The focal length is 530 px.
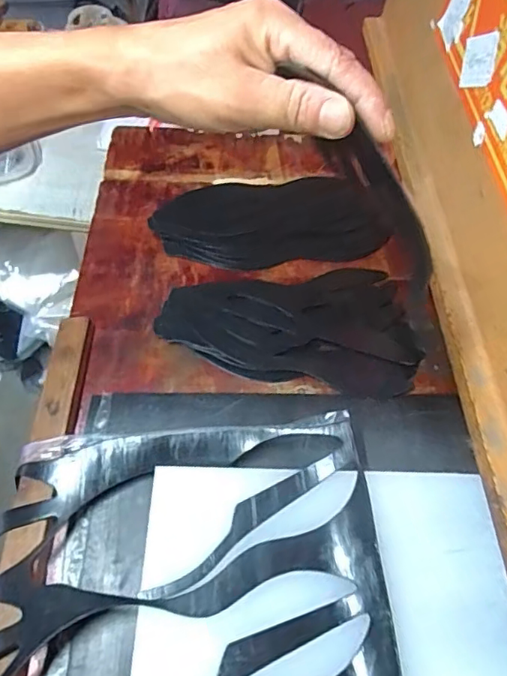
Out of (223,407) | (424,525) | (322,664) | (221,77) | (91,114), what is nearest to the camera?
(221,77)

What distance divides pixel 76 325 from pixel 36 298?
68.8cm

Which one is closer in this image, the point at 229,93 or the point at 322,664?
the point at 229,93

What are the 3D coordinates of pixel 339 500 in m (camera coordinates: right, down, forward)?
(0.079, 0.146, 0.508)

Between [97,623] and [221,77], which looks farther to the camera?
[97,623]

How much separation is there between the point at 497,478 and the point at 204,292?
0.36m

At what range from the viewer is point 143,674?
44.5 cm

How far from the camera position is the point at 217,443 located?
1.777 ft

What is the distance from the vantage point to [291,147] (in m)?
0.81

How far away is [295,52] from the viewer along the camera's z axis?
0.25 m

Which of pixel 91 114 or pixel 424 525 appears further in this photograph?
pixel 424 525

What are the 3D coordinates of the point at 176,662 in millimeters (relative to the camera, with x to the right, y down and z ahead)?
(-59, 248, 449)

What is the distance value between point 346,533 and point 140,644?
189 mm

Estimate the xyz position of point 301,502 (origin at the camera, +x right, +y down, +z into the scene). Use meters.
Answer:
(0.044, 0.148, 0.510)

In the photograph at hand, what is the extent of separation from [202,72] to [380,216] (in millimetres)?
508

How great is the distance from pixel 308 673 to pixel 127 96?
442mm

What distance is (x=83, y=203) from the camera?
88.8 cm

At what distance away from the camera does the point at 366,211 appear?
0.72 metres

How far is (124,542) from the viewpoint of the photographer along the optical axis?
1.694ft

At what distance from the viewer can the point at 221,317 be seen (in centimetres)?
62.6

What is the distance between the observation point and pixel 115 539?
518mm

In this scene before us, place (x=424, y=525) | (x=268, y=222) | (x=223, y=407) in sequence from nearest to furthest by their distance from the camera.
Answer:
(x=424, y=525)
(x=223, y=407)
(x=268, y=222)

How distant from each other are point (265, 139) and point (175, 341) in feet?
1.29
